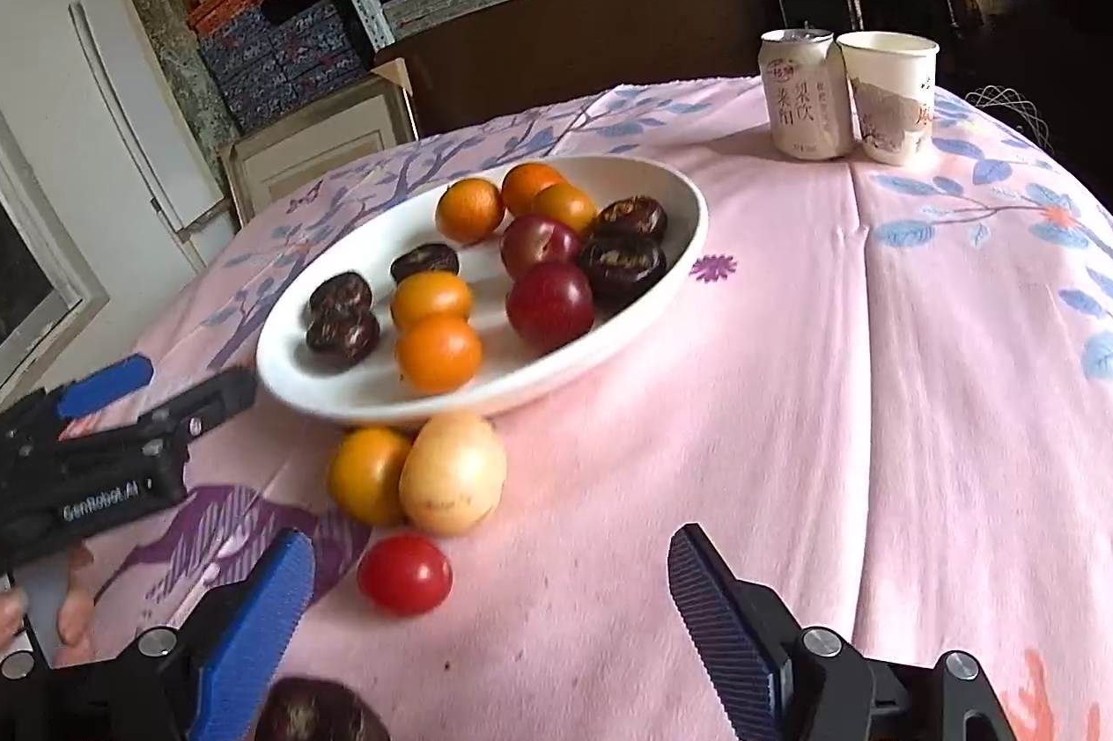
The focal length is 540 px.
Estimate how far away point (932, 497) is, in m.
0.13
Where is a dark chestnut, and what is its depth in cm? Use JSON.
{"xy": [320, 737], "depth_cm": 12.7}
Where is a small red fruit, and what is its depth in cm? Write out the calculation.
Pixel: (404, 574)
Endpoints: (374, 544), (437, 607)
Span in pixels = sqrt((437 - 374)^2 + (607 - 544)^2) = 89 px
True span ≈ 2.8 cm
Distance = focal length * true span / span in pixels = 540 * 2.8 / 89 = 17.0 cm
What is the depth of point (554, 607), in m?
0.16
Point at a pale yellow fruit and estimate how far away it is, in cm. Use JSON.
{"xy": [453, 473], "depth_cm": 17.6}
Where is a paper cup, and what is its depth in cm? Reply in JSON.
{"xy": [891, 94], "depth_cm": 23.3}
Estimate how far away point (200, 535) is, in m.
0.24
